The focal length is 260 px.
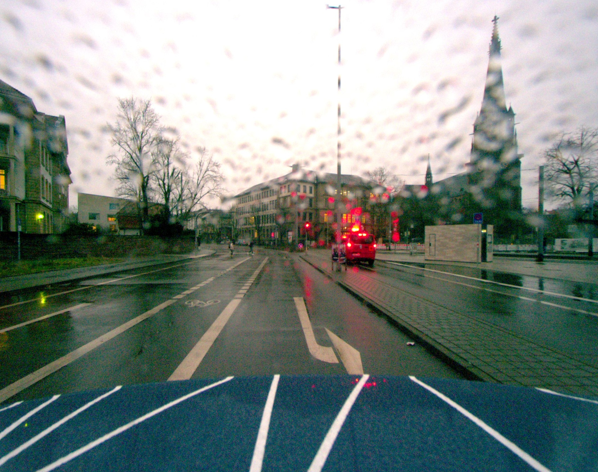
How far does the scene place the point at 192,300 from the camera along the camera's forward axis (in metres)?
7.55

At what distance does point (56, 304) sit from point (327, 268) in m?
11.4

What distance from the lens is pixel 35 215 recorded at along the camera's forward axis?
94.2 ft

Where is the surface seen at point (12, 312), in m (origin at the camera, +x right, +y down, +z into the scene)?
(-7.51, 1.98, 6.21)

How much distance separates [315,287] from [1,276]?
1378 cm

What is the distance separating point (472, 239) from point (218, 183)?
33.7 meters

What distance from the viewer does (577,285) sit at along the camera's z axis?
10.9m

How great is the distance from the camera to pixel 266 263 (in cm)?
1960

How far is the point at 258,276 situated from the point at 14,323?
8567 mm

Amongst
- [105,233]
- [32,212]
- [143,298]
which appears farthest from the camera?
[32,212]

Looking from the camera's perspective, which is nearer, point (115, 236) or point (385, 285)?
point (385, 285)

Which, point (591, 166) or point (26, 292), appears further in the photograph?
point (591, 166)

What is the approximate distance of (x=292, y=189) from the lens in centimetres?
7807

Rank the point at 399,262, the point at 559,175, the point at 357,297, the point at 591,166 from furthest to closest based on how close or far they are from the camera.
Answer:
1. the point at 591,166
2. the point at 559,175
3. the point at 399,262
4. the point at 357,297

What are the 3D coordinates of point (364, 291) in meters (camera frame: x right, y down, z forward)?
(1.91, 1.67, 8.04)

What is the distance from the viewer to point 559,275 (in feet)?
46.2

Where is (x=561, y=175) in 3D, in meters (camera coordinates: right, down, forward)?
(43.83, -10.14, 48.65)

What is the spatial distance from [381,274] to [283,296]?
7.04m

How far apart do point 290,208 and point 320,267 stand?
213ft

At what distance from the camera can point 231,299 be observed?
7.59 m

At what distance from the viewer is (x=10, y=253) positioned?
19173 mm

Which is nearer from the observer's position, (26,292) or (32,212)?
(26,292)

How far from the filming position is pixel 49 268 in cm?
1385
